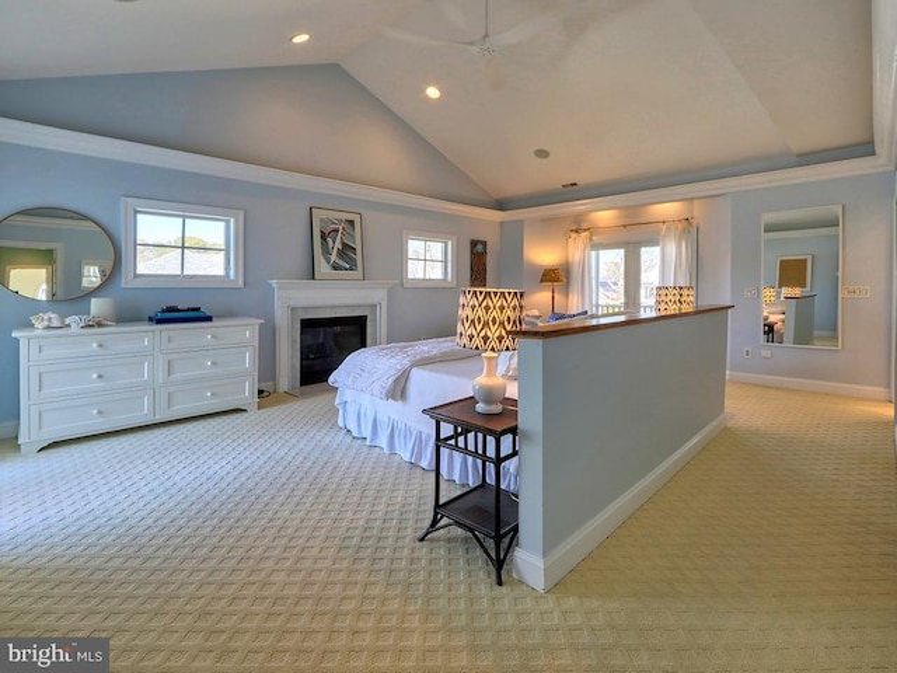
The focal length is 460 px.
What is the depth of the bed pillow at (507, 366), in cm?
296.9
